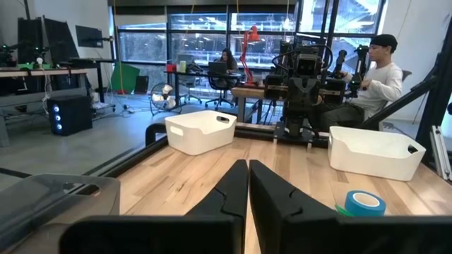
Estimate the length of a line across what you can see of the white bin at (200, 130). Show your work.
Real size ≈ 20.1 cm
Edge pixels: (168, 138), (234, 126)
Size in pixels = √((234 − 168)² + (138 − 126)²) = 67 px
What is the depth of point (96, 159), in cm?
244.6
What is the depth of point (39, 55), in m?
3.195
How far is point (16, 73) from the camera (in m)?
2.582
